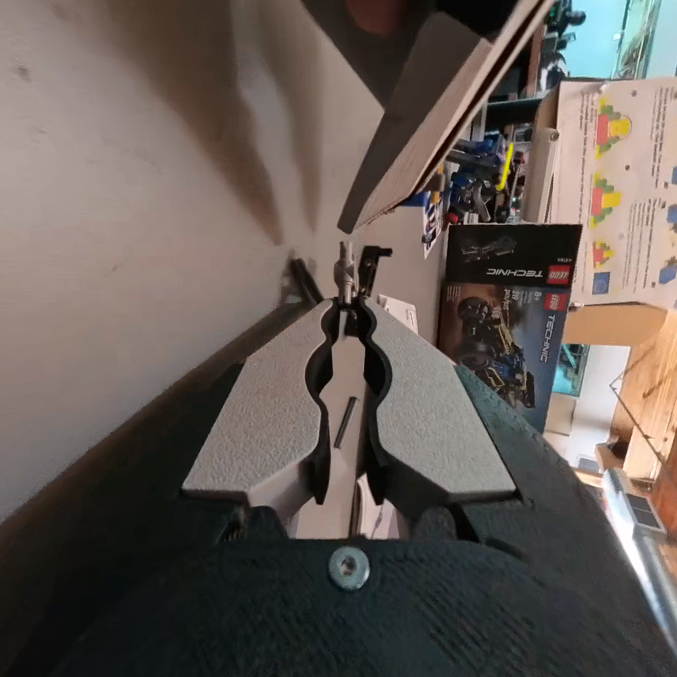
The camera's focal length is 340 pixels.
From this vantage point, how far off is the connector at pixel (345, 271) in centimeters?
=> 12.6cm.
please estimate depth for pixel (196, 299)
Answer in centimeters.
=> 9.7cm.
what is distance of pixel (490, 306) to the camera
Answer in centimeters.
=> 40.8cm.
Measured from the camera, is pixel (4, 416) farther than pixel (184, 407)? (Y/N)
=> N.
